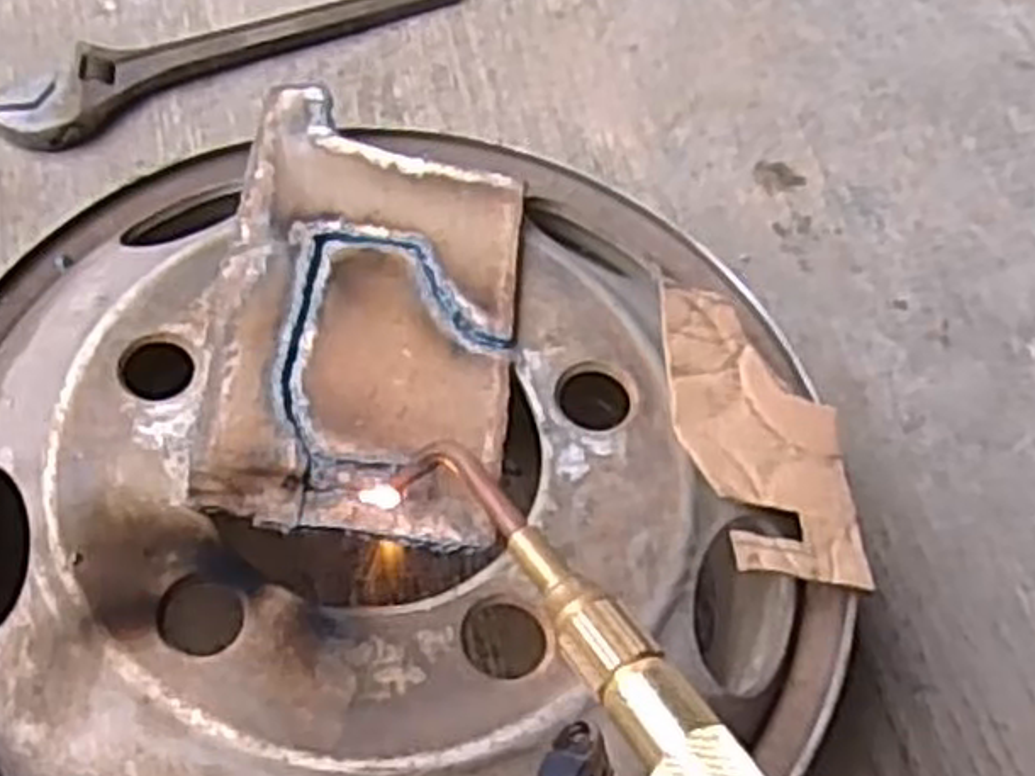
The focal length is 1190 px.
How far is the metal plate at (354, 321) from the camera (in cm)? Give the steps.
Endpoints: (317, 87), (261, 529)
Physical size ≈ 20.6 cm
Size in the image = √((317 − 261)² + (529 − 87)²) = 446 px
Distance = focal length × physical size / size in the image = 1190 × 20.6 / 446 = 55.0 cm
